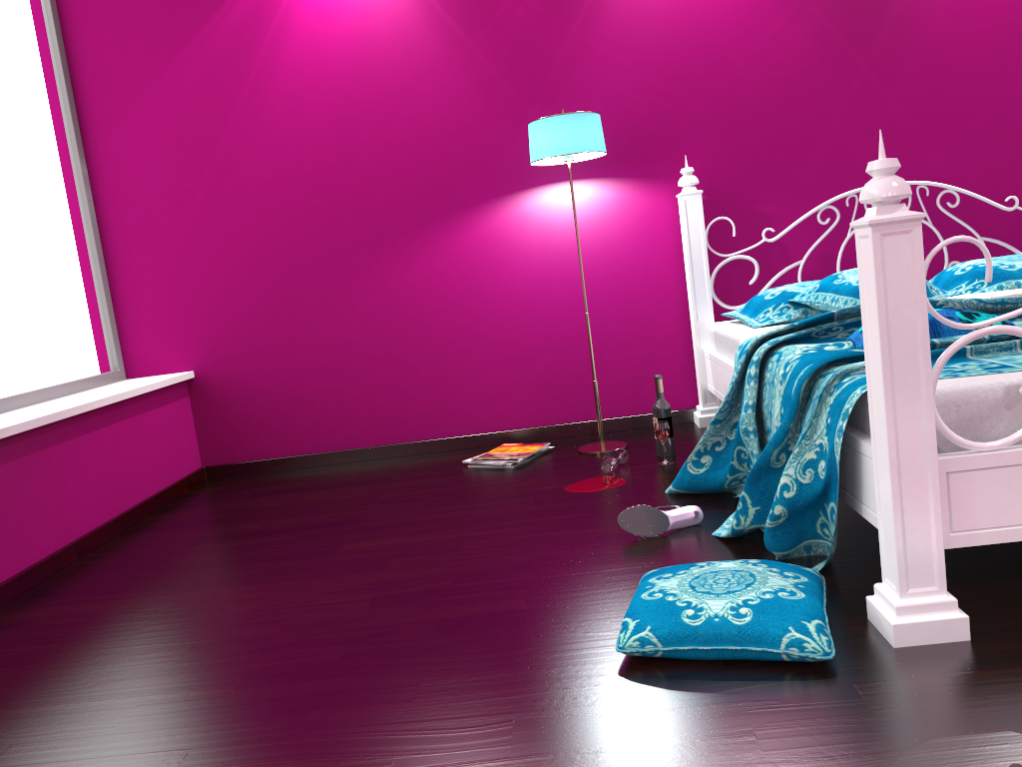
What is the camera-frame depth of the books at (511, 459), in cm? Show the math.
Edges: (463, 461), (538, 457)
Real size across the view ≈ 31.3 cm
Apparent size = sqrt((538 - 463)^2 + (461 - 457)^2) = 75 px
Focal length ≈ 890 px
Distance from the camera = focal length * real size / apparent size = 890 * 31.3 / 75 = 371.4 cm
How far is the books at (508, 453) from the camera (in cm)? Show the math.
Edges: (463, 462), (553, 448)
Real size across the view ≈ 37.8 cm
Apparent size = sqrt((553 - 463)^2 + (462 - 448)^2) = 91 px
Distance from the camera = focal length * real size / apparent size = 890 * 37.8 / 91 = 369.7 cm
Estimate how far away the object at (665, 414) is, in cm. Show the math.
Edges: (659, 374), (665, 464)
Real size across the view ≈ 34.1 cm
Apparent size = sqrt((665 - 659)^2 + (464 - 374)^2) = 90 px
Distance from the camera = focal length * real size / apparent size = 890 * 34.1 / 90 = 337.2 cm
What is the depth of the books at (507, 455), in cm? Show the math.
Edges: (462, 462), (553, 447)
Real size across the view ≈ 38.1 cm
Apparent size = sqrt((553 - 462)^2 + (462 - 447)^2) = 92 px
Distance from the camera = focal length * real size / apparent size = 890 * 38.1 / 92 = 368.6 cm
